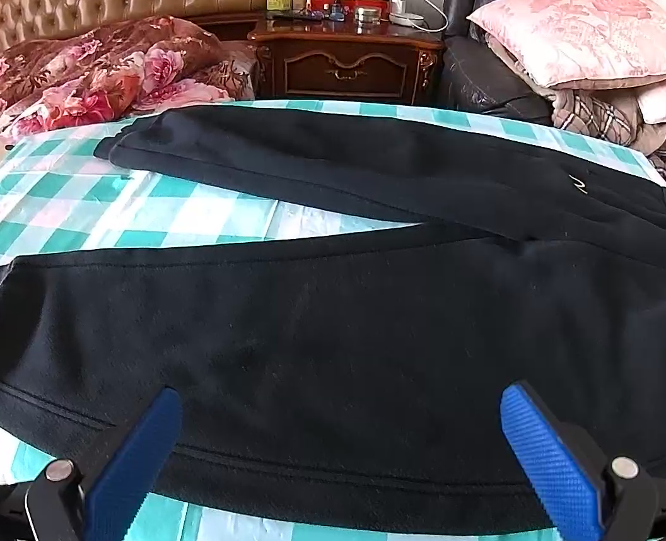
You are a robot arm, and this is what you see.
1. Which one is closer up, the spot at 172,157 or the floral quilt @ 47,84?
A) the floral quilt @ 47,84 B) the spot at 172,157
B
2. What's the camera's distance to the spot at 339,406?
A) 128 mm B) 465 mm C) 884 mm D) 244 mm
D
3. The wooden nightstand @ 350,58 further away than the spot at 456,64?
A) Yes B) No
A
4. What is the direct line distance between the floral quilt @ 47,84 and the wooden nightstand @ 350,58?
A) 554 mm B) 962 mm
B
5. So how far away from us is the spot at 635,272 in this picture?
A) 307 mm B) 183 mm
A
6. Distance between the spot at 456,64 and the spot at 477,398 please
A) 927 mm B) 626 mm
A
7. How far away from the viewer does the spot at 460,67 sit?
A) 422 mm B) 297 mm C) 854 mm D) 601 mm
C
8. The spot at 477,398: more than 120 mm from the lens or not?
A) No B) Yes
B
